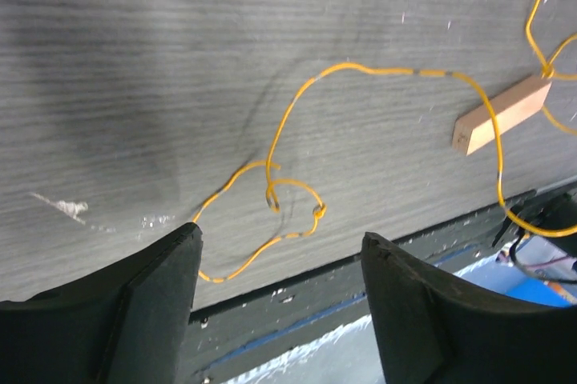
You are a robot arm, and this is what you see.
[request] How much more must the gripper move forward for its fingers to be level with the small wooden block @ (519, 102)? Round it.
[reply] ~5in.
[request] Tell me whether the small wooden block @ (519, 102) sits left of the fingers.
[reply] Nope.
